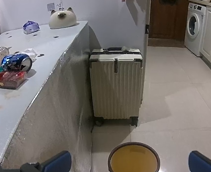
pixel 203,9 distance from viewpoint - 225 cm
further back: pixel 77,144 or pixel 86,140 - Pixel 86,140
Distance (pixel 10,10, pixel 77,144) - 114 cm
